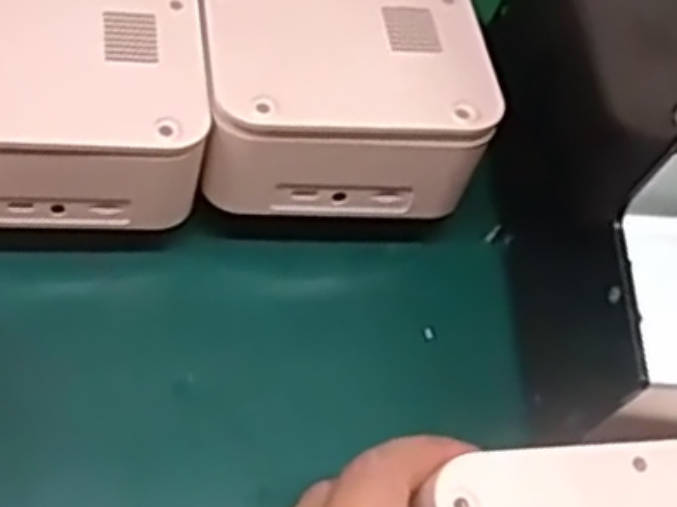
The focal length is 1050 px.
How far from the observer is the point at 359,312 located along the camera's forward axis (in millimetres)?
395

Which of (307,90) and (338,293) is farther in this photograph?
(338,293)

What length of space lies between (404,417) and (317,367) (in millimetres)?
35

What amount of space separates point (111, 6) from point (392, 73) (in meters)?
0.100

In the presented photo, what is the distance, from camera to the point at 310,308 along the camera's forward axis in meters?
0.391

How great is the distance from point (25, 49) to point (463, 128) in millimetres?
148

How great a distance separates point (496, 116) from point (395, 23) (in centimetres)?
5.2

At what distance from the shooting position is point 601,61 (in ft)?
1.283

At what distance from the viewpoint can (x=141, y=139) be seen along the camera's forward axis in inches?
13.27

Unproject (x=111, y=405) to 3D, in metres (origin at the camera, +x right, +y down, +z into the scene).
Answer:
(-0.078, 0.053, 0.356)

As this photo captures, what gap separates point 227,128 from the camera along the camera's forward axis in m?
0.349

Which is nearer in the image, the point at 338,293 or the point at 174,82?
the point at 174,82

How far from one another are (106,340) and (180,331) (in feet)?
0.089

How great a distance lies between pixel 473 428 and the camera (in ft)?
1.230

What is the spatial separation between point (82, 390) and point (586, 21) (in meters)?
0.219

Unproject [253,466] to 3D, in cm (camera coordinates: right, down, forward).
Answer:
(-2.8, 7.2, 35.2)

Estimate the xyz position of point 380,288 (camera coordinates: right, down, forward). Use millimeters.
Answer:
(15, 13, 401)

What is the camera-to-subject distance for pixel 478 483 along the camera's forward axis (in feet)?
1.013

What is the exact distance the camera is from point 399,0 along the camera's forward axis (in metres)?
0.398

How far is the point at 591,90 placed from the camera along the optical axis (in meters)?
0.388
